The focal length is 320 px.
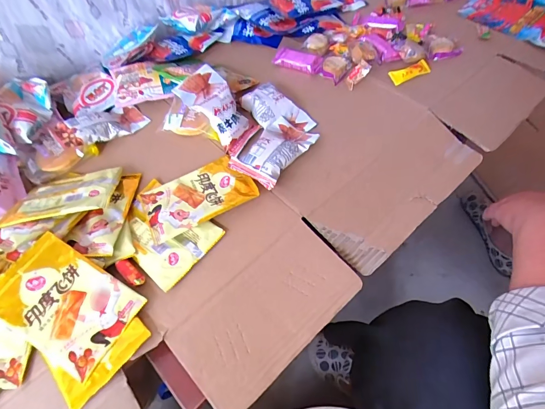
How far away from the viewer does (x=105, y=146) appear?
0.542 meters

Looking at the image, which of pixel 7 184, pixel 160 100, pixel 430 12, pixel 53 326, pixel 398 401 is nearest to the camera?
pixel 398 401

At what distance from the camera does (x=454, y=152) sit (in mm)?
481

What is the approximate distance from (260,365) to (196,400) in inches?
3.04

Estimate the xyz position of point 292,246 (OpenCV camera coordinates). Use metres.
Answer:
(0.027, 0.054, 0.411)

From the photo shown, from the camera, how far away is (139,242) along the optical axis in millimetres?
425

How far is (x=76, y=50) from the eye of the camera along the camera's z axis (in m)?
0.587

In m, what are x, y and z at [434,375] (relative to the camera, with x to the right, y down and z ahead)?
(0.152, 0.160, 0.296)

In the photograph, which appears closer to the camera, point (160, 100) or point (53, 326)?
point (53, 326)

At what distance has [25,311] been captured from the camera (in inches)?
14.14

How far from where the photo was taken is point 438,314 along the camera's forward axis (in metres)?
0.354

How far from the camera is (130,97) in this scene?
54.2 centimetres

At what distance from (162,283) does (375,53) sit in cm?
51.0

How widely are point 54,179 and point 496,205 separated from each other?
645mm

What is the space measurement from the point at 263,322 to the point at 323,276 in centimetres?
9.3

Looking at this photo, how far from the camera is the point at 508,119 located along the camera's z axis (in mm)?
501

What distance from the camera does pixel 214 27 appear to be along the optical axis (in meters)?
0.649

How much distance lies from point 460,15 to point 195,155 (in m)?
0.605

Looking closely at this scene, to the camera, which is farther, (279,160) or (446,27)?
(446,27)

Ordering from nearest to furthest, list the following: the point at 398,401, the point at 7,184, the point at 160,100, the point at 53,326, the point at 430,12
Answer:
the point at 398,401 < the point at 53,326 < the point at 7,184 < the point at 160,100 < the point at 430,12

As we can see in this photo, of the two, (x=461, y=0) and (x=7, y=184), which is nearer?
(x=7, y=184)

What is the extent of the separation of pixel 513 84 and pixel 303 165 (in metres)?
0.401

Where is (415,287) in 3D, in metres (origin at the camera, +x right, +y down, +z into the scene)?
(0.378, 0.220, 0.838)
